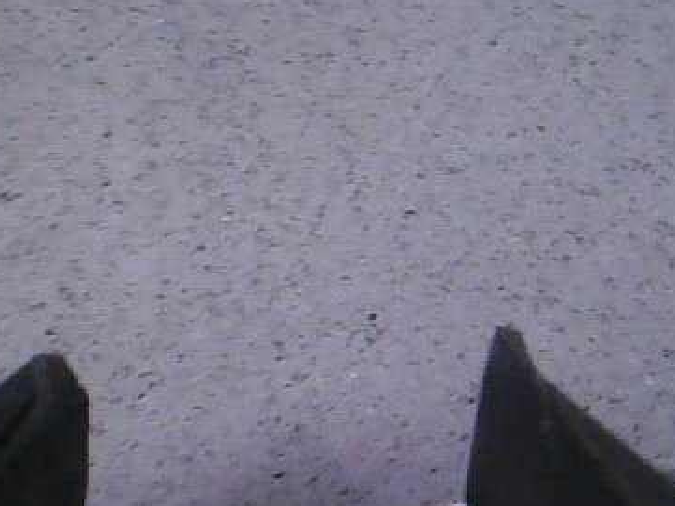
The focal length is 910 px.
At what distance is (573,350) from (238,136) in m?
0.134

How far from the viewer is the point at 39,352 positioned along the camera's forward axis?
28.1 centimetres

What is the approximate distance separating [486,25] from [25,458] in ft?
0.964

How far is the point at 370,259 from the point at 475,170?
0.052 m

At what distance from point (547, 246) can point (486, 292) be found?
0.029 metres

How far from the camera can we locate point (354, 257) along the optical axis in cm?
30.5

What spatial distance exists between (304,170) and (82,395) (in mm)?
214

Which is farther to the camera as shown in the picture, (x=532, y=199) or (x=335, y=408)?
(x=532, y=199)

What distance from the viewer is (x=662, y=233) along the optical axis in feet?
1.045

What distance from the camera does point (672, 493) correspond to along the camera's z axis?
0.286 feet

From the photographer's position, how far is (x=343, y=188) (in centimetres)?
31.5

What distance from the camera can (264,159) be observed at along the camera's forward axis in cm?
31.7

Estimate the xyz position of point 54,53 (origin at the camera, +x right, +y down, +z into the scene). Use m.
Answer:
(-0.103, -0.073, 0.328)

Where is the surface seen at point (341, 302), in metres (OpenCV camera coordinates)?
(0.001, 0.016, 0.298)

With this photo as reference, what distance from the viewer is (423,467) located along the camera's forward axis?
27.8 cm

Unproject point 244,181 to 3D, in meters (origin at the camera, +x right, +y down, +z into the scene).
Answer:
(-0.032, -0.025, 0.313)

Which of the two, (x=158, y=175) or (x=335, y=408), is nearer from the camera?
(x=335, y=408)

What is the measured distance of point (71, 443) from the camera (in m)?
0.106

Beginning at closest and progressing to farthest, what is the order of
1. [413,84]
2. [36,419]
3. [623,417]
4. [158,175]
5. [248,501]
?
[36,419]
[248,501]
[623,417]
[158,175]
[413,84]

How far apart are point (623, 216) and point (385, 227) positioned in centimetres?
8.3

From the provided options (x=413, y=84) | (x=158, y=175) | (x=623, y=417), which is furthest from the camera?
(x=413, y=84)

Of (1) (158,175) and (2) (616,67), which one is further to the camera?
(2) (616,67)

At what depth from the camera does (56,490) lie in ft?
0.333
